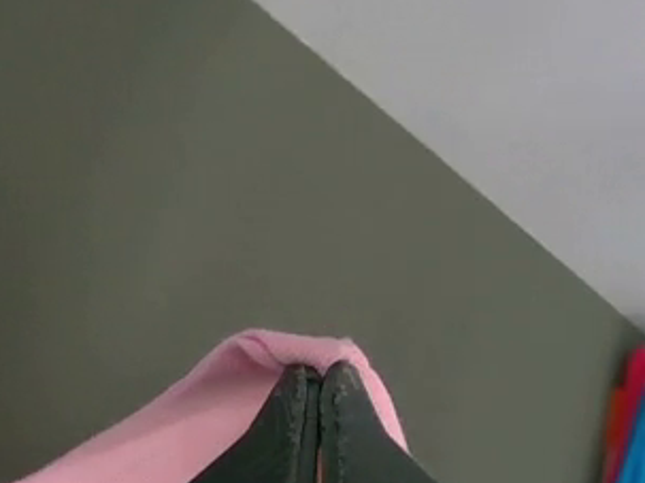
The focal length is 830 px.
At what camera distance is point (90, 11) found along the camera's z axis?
0.593 meters

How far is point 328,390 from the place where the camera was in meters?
0.126

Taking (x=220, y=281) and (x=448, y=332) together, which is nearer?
(x=220, y=281)

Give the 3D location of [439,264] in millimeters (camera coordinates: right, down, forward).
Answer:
(105, 22, 753)

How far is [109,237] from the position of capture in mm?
563

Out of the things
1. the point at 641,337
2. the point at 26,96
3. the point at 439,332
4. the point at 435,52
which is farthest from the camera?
the point at 641,337

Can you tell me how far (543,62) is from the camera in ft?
2.095

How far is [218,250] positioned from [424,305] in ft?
0.687

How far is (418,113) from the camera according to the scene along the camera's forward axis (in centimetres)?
73.3

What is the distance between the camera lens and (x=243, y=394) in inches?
7.90

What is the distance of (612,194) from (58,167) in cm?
47.2

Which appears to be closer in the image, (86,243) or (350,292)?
(86,243)

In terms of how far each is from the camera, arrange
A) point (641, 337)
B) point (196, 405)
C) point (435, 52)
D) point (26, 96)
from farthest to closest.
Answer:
point (641, 337), point (435, 52), point (26, 96), point (196, 405)

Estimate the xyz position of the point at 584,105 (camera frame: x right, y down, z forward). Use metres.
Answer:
(0.207, -0.107, 0.662)

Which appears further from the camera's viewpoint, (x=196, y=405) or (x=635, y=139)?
(x=635, y=139)

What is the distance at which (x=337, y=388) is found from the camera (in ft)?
0.414

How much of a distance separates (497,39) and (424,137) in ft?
0.464

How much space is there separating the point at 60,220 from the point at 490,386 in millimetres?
419

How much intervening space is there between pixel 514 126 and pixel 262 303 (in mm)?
265

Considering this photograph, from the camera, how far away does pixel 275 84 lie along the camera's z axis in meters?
0.681

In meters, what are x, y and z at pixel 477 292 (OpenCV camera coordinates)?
(0.145, 0.048, 0.776)

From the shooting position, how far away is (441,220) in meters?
0.767

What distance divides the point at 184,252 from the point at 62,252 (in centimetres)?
8.9
